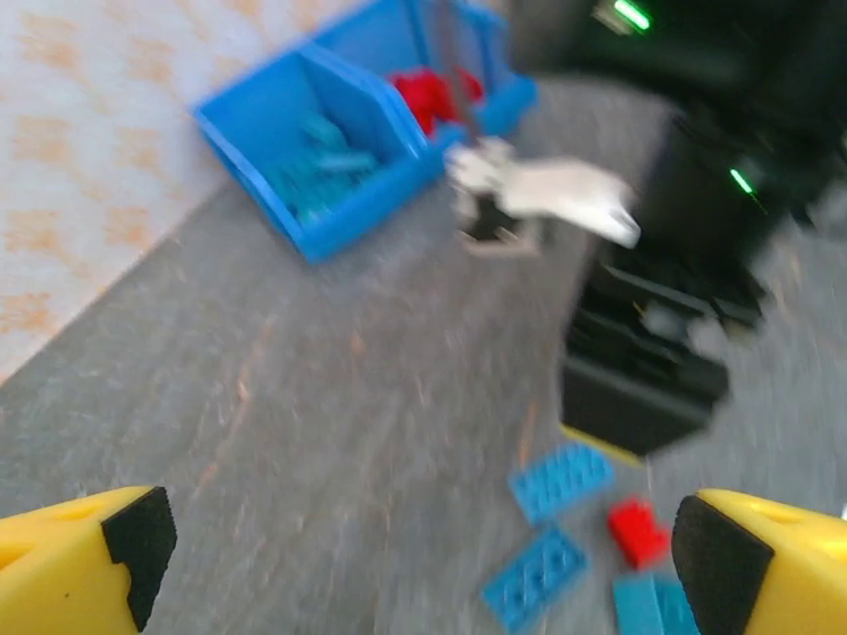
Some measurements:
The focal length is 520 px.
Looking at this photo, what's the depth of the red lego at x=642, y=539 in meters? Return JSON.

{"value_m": 0.297}

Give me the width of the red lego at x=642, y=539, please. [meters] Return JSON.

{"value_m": 0.026}

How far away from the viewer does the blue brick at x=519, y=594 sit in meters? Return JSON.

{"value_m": 0.305}

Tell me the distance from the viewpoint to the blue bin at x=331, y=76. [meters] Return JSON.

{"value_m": 0.555}

